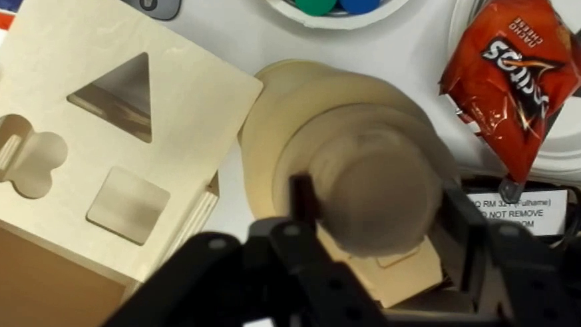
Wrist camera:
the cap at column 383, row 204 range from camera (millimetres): 159
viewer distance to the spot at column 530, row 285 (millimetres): 98
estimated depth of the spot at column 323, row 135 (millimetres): 178
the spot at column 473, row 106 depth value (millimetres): 383
